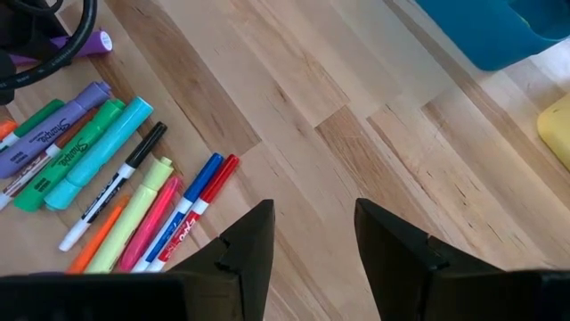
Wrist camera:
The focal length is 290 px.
Which direction, right or left, would a camera pan that heads away from the blue bin located at [501, 30]?
Answer:
left
If the yellow marker located at [103, 261] and the red marker located at [215, 186] swapped places, which way would the red marker located at [215, 186] have to move across the image, left or right?
Answer:
left
Which way, left or right, should a helper shove the purple marker located at [16, 156], as seen by the camera, so the gap between it and the gripper grows?
Answer:
left
If the photo is revealed on screen with a downward wipe, which of the yellow marker located at [103, 261] or the red marker located at [215, 186] shows up first?
Answer:
the red marker
If this photo were flipped left to right, would the purple marker located at [16, 156] appear to the left or right of the yellow marker located at [103, 261]?
Answer:
right
